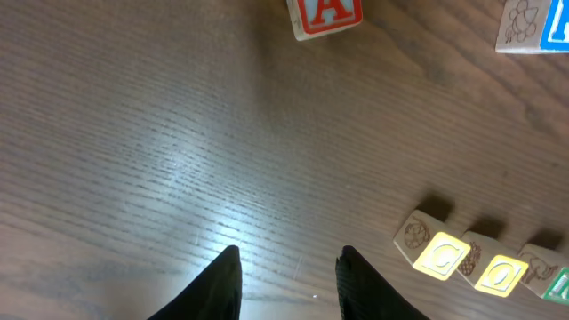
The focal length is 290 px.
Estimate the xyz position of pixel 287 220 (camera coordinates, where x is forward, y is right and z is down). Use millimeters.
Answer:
(200, 1, 41)

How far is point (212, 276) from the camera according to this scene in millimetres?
71

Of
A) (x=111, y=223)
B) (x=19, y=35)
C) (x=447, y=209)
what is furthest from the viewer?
(x=447, y=209)

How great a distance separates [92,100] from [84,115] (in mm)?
10

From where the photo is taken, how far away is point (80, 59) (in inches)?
6.16

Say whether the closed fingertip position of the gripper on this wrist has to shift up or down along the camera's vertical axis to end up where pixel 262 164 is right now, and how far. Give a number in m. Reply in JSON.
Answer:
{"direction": "up", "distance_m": 0.031}

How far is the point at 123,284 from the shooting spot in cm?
20.3

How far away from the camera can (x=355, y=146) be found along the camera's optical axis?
18.8 centimetres

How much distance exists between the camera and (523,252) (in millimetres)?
228

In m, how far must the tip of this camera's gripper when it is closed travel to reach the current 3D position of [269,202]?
0.100

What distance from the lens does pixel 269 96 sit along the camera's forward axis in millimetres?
173

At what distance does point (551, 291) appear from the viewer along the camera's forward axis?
0.205 metres

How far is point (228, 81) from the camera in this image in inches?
6.62

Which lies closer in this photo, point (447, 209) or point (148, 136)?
point (148, 136)

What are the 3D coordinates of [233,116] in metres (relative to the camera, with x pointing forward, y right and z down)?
(0.174, -0.032, -0.027)

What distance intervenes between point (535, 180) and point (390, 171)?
0.376ft

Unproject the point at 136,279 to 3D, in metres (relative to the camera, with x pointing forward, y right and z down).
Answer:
(0.202, -0.106, 0.084)

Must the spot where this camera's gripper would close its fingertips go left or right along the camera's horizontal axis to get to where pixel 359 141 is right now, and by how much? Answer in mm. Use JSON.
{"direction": "right", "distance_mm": 48}

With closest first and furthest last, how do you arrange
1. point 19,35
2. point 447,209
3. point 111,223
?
point 19,35 < point 111,223 < point 447,209

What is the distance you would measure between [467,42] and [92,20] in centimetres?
21.5

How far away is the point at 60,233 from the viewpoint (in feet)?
0.611

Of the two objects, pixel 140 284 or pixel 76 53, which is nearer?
pixel 76 53

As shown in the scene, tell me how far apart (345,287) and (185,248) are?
0.148 metres

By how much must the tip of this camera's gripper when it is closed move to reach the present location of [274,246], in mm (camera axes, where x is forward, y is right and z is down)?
(110, -8, 28)

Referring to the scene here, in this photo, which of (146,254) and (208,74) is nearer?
(208,74)

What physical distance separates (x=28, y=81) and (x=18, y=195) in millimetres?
71

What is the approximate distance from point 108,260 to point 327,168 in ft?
0.532
